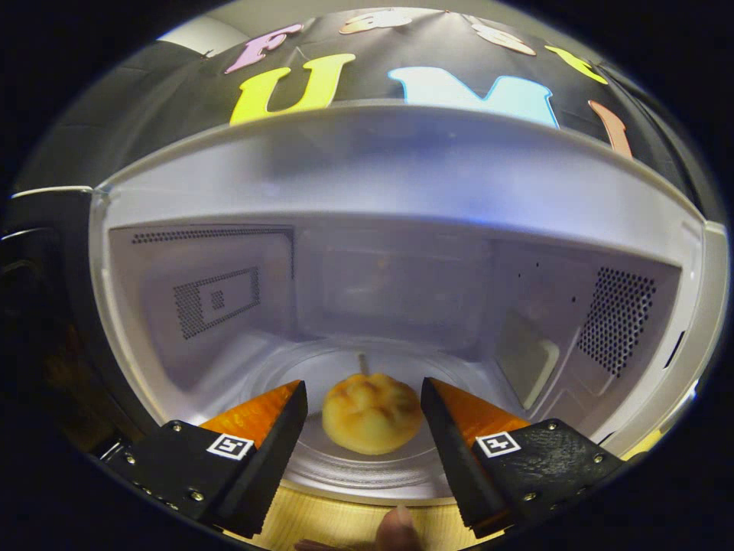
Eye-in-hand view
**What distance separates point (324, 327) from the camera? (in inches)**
12.3 inches

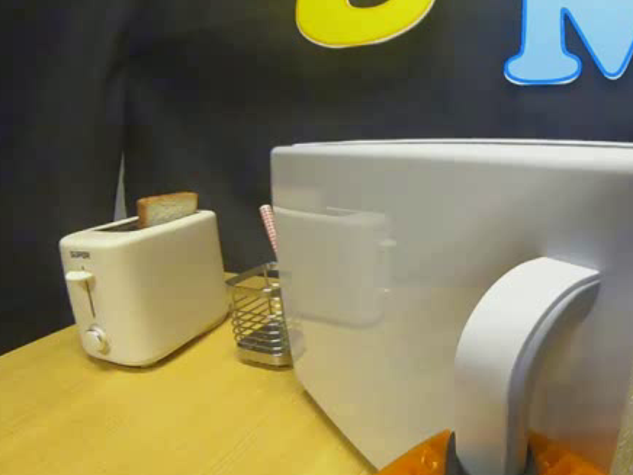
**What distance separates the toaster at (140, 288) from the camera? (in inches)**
18.9 inches

